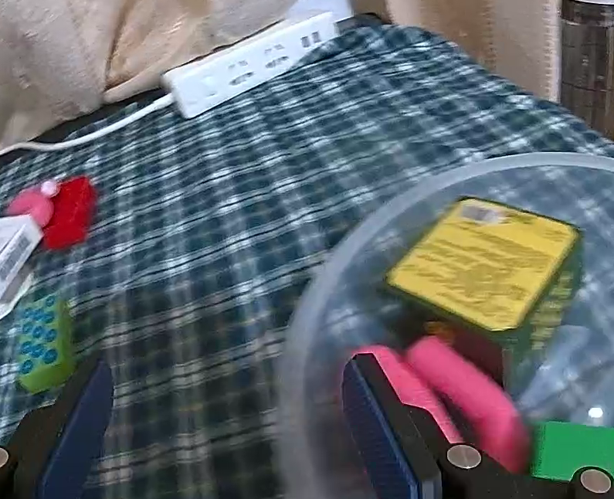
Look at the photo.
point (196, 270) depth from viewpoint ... 0.264 m.
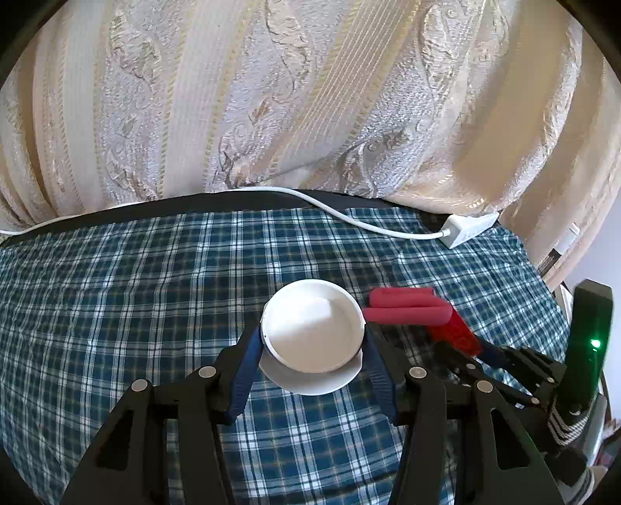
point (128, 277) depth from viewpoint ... 0.200 m.
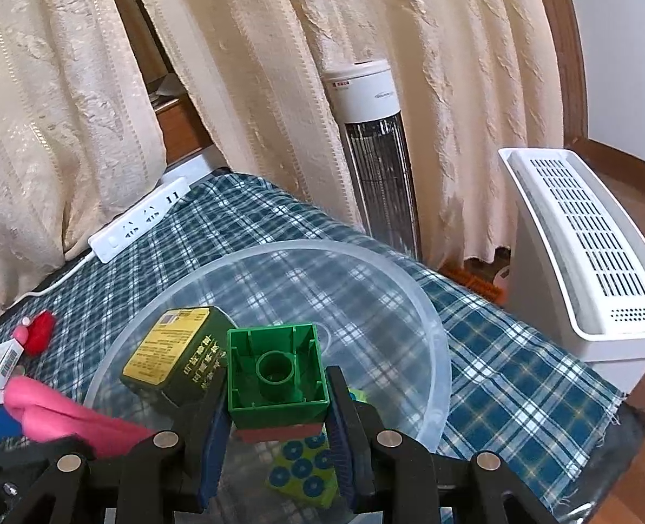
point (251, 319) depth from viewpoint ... 0.242 m.
